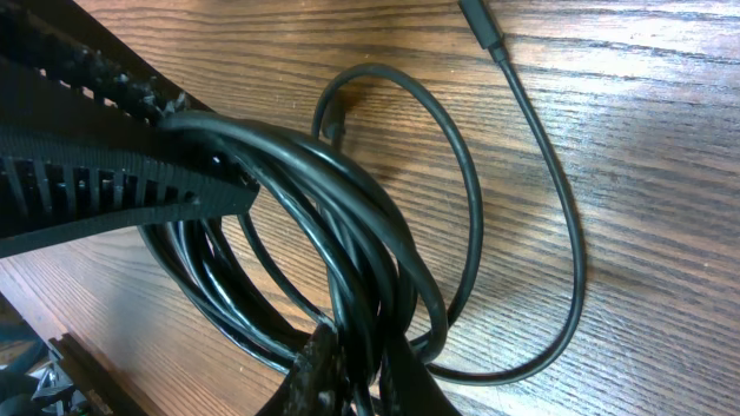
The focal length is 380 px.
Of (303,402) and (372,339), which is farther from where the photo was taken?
(372,339)

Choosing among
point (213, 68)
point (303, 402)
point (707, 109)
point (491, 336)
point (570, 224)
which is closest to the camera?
point (303, 402)

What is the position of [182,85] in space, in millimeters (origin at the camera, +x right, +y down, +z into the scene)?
(-124, -81, 250)

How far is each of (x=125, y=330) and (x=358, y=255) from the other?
37.0 cm

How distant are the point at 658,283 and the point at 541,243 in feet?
0.117

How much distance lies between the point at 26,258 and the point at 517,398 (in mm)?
650

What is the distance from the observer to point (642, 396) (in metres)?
0.125

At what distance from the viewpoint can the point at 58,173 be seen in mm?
82

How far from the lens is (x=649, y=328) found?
0.121 metres

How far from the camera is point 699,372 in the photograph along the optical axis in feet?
0.381

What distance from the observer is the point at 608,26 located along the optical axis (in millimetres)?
116

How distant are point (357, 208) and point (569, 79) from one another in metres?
0.091

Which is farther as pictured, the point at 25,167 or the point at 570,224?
the point at 570,224

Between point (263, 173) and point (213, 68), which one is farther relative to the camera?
point (213, 68)

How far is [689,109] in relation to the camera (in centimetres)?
10.8

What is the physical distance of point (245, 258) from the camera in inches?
9.33

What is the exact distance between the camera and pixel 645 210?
118 millimetres

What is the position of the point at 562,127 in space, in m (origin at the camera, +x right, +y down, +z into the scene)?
(0.064, -0.027, 0.127)

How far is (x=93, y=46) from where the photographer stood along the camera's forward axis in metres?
0.081

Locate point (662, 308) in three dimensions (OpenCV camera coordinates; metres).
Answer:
(0.091, 0.031, 0.119)

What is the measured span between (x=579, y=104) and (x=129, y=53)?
0.424 feet

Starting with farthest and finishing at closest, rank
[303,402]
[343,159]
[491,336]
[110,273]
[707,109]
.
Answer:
[110,273]
[491,336]
[707,109]
[343,159]
[303,402]

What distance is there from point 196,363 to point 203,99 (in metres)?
0.197
